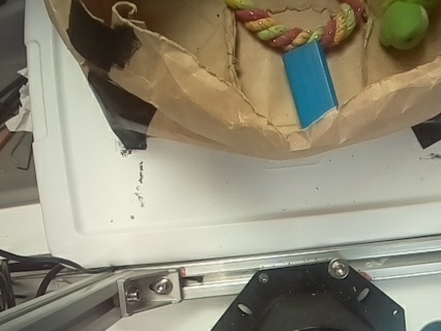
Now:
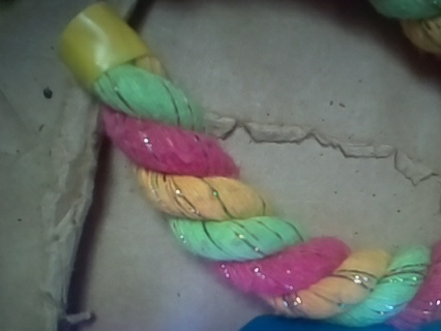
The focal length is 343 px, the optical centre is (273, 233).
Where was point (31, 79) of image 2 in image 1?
[211, 13]
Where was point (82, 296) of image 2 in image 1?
[238, 64]
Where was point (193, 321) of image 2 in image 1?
[268, 64]
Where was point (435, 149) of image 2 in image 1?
[323, 2]
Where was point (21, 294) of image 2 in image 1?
[222, 66]
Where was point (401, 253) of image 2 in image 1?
[316, 27]
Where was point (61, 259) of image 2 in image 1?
[231, 53]
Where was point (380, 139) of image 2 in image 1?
[306, 3]
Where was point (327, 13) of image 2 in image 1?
out of view
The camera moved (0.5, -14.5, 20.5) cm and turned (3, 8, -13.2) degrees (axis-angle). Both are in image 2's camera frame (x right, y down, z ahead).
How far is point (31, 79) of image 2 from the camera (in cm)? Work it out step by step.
Same point in image 1: (211, 13)
Lens distortion: too large to triangulate
Depth: about 6.9 cm
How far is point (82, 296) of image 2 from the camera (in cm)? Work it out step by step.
Same point in image 1: (238, 64)
Lens distortion: too large to triangulate
Depth: about 7.2 cm
